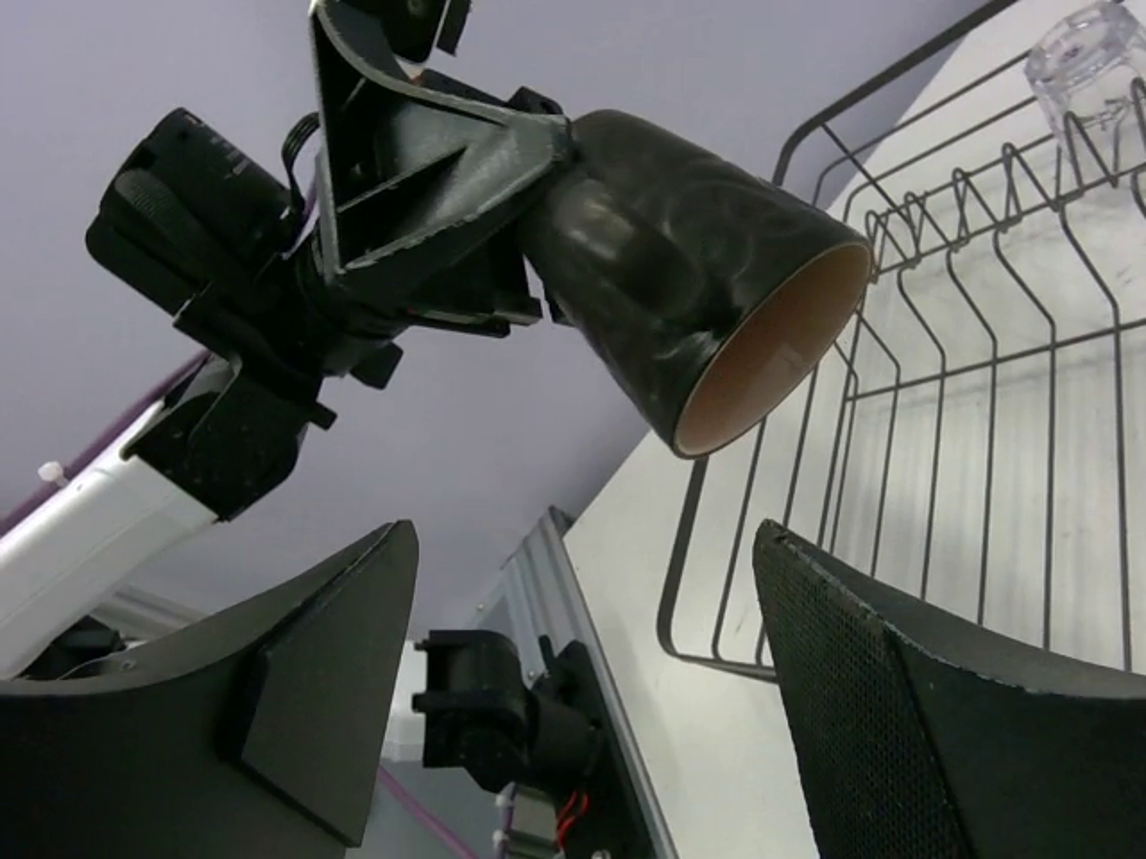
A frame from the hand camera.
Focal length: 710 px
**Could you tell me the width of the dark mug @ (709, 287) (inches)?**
2.3 inches

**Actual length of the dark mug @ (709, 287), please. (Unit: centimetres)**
8.8 centimetres

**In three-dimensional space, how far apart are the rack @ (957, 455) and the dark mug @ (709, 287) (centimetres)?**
32.2 centimetres

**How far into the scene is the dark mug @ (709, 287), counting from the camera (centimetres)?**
15.4 centimetres

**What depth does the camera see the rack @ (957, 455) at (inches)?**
16.2 inches

